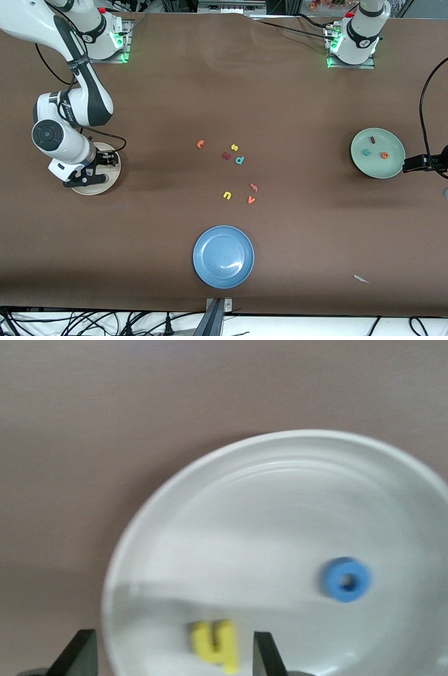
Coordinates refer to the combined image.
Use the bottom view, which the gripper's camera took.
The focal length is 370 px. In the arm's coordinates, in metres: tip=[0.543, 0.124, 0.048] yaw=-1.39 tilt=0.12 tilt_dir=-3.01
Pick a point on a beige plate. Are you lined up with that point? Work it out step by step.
Beige plate: pixel (294, 523)
Spot straight below the gripper: (181, 599)
Gap right in the image ≈ 0.062 m
Gap up in the image ≈ 0.045 m
Image right, in the arm's axes = (cos(yaw), sin(yaw)) = (cos(-1.39), sin(-1.39)) = (0.180, -0.984)
Image up, in the arm's axes = (-sin(yaw), cos(yaw)) = (0.984, 0.180)
Move = gap right × image right + gap up × image up = 0.062 × (0.180, -0.984) + 0.045 × (0.984, 0.180) = (0.055, -0.053) m
New position = tip + move = (0.543, 0.124) + (0.055, -0.053) = (0.598, 0.071) m
Length of the move = √(0.055² + (-0.053)²) = 0.076 m
Lined up (within 0.02 m)? 0.076 ≥ 0.02, so no
